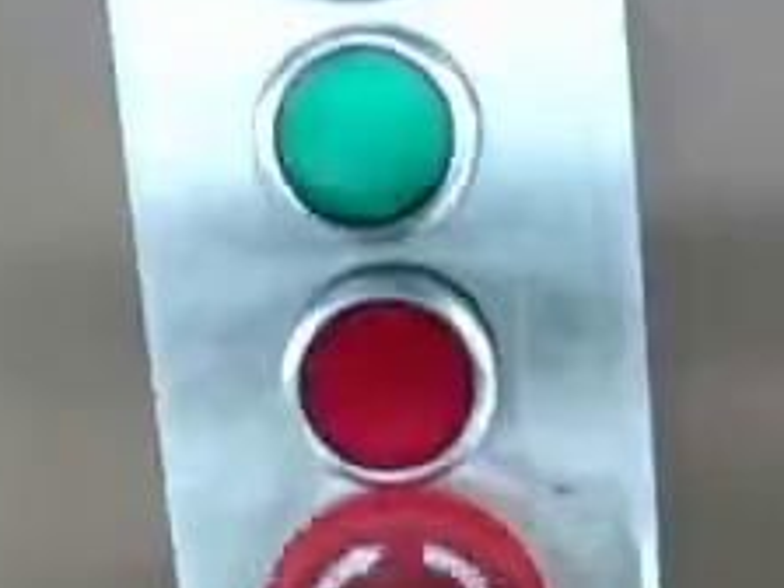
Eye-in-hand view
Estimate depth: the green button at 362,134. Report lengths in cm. It's roughly 17.6 cm from the lens.
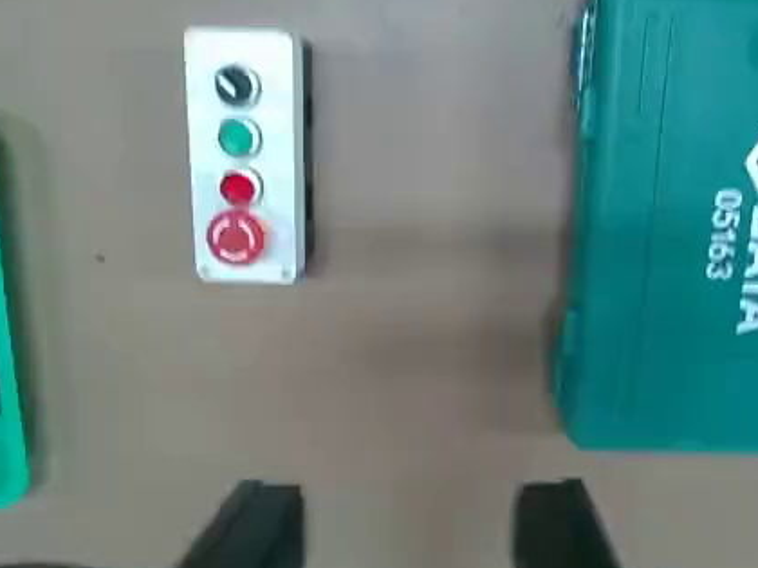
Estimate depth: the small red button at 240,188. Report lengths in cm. It's roughly 46.7 cm from the lens.
